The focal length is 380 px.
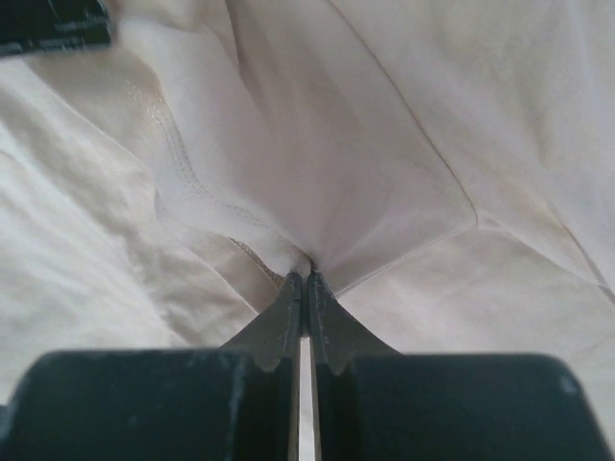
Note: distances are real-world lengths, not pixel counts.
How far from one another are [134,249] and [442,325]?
0.182m

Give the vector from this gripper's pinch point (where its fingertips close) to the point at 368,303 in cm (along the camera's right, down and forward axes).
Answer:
(3.4, 2.1, 6.3)

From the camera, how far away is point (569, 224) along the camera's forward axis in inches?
7.30

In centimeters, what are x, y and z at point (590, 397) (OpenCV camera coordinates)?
(16.5, 9.5, 21.9)

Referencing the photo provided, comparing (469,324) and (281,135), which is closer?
(281,135)

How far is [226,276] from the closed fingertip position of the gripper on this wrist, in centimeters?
6.8

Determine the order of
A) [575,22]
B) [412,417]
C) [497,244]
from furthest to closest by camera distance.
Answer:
1. [497,244]
2. [575,22]
3. [412,417]

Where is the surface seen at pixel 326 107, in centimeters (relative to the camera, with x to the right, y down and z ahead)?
(0.7, -6.1, 17.6)

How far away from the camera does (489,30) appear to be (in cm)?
15.7

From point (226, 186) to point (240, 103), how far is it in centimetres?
3.9

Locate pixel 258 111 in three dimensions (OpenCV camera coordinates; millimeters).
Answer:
(-24, -57, 172)

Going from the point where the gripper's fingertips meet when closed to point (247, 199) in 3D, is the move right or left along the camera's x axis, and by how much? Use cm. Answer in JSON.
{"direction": "left", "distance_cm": 2.6}

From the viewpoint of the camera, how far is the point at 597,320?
0.204m

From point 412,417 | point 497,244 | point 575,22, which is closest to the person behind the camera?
point 412,417

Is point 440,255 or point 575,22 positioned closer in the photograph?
point 575,22

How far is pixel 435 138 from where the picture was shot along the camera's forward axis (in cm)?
17.9

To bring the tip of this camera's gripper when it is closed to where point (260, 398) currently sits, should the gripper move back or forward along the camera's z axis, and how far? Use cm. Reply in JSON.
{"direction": "back", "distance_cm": 10.7}

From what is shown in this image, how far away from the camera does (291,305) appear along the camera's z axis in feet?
0.348

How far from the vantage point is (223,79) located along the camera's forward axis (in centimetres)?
16.2

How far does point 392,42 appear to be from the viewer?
16.4 centimetres

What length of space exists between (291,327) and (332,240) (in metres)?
0.085

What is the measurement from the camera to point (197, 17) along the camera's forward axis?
154mm

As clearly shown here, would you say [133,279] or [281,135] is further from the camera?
[133,279]

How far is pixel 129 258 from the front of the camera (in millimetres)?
216

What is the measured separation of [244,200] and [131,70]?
0.250 ft

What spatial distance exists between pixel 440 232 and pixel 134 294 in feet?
0.586

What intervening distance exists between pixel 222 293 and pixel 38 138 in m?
0.128
